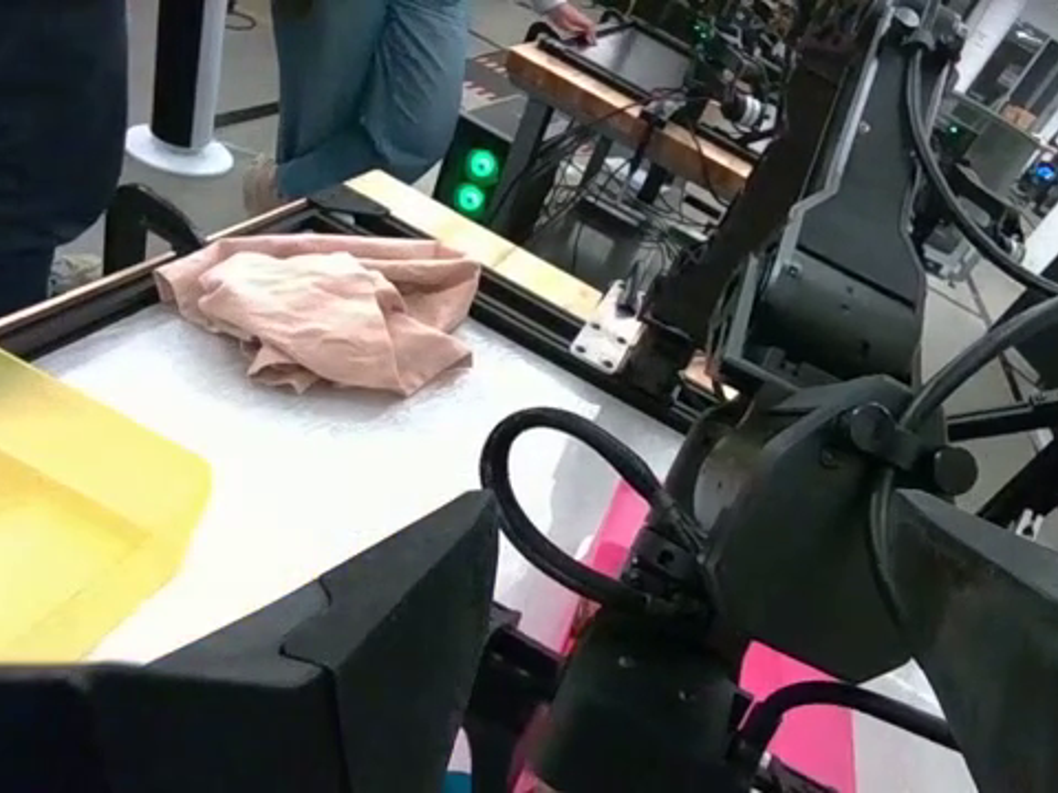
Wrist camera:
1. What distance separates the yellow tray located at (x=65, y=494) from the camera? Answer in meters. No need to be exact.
Approximately 0.40 m.
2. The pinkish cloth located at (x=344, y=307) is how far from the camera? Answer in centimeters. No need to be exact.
I'd say 54 cm.
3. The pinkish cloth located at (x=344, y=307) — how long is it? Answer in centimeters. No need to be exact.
22 cm, roughly.
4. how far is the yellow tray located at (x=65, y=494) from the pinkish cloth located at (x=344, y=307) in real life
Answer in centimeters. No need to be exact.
22 cm
